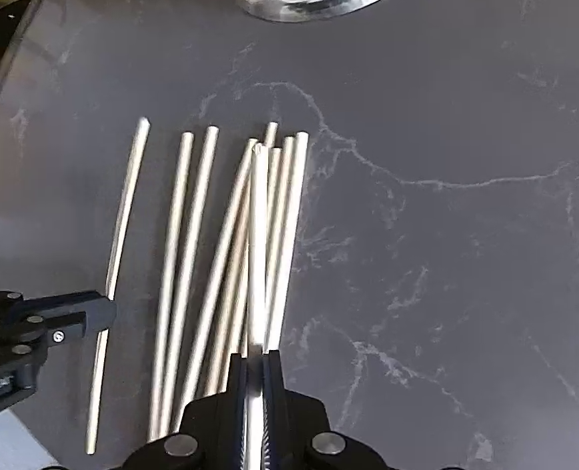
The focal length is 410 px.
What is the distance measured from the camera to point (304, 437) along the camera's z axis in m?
0.081

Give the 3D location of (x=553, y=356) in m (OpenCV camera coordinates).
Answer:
(0.102, 0.044, 0.129)

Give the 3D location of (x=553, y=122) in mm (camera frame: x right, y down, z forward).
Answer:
(110, -48, 140)

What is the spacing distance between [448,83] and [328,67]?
0.057 metres

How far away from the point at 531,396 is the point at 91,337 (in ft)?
0.755

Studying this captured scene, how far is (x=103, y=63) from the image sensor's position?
252 millimetres

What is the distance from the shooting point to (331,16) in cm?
18.5

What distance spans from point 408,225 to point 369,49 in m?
0.085

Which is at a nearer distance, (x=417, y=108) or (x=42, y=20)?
(x=417, y=108)

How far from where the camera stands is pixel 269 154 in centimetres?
18.5

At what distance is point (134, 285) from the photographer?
0.210 m

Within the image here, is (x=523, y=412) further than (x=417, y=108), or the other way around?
(x=417, y=108)

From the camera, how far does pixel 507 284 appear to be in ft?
0.460

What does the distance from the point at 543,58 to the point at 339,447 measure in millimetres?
173

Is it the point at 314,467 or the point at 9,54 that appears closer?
the point at 314,467

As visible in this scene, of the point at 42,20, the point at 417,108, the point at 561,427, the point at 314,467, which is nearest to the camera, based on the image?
the point at 314,467

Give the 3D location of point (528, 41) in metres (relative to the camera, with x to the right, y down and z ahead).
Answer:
(0.109, -0.088, 0.146)

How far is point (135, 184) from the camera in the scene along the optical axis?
219 millimetres

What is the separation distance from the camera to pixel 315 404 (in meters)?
0.093

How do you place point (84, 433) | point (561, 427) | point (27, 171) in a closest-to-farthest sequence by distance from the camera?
point (561, 427) → point (84, 433) → point (27, 171)

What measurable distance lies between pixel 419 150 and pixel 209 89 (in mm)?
114

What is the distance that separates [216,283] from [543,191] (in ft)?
0.485

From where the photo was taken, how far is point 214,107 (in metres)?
0.205
